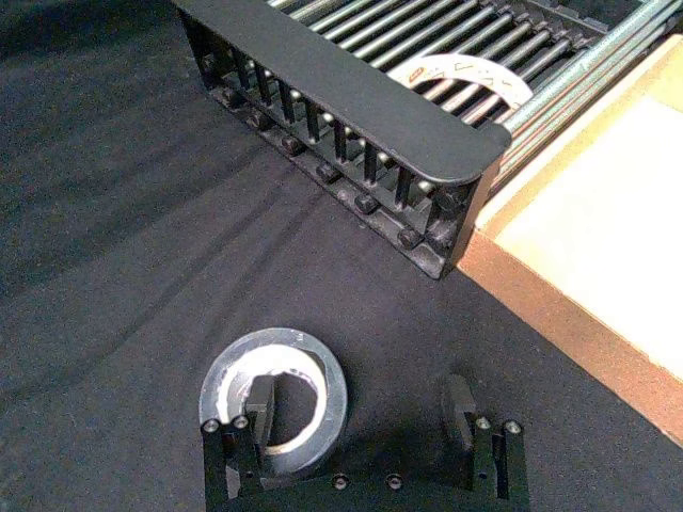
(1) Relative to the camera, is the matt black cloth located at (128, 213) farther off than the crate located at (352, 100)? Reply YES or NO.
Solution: YES
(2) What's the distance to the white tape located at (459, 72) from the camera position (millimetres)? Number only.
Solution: 274
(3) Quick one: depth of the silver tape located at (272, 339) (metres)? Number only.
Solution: 0.180
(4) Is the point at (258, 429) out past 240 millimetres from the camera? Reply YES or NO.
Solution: NO
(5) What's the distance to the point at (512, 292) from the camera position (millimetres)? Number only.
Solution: 199
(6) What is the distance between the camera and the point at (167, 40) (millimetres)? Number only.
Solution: 340
